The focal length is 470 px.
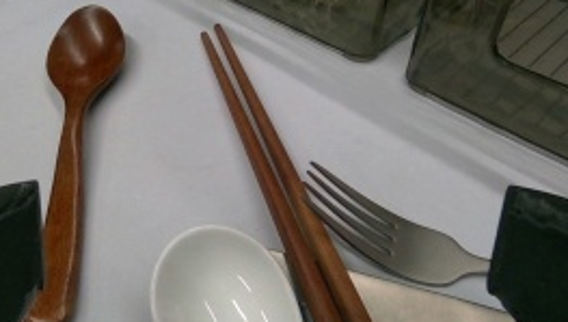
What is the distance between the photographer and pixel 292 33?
0.27m

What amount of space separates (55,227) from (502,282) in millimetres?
146

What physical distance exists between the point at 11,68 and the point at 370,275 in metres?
0.22

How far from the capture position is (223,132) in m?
0.21

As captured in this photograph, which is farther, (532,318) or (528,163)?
(528,163)

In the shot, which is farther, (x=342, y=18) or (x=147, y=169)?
(x=342, y=18)

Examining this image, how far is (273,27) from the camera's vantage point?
0.889 feet

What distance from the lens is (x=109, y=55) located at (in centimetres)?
22.9

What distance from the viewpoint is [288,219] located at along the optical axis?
0.17m

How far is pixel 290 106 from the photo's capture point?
22.4cm

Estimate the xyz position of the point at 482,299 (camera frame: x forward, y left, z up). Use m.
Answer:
(0.161, -0.063, -0.045)

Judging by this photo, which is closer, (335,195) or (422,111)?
(335,195)

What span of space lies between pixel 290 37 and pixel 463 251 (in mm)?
147

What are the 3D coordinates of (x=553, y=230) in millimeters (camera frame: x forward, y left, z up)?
(77, -40, -10)

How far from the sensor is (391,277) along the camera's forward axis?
16.6 cm

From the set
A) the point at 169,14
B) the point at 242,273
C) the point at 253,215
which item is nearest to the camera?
the point at 242,273

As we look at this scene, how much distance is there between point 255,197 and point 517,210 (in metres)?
0.12

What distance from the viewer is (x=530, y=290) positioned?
82mm

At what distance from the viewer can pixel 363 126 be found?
0.708 ft

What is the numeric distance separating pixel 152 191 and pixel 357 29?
12.7 cm

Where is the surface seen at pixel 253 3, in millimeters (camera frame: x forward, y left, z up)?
(276, 18, 93)

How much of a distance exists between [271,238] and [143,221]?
1.95 inches

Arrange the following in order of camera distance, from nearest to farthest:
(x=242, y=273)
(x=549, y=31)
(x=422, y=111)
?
(x=242, y=273) < (x=422, y=111) < (x=549, y=31)
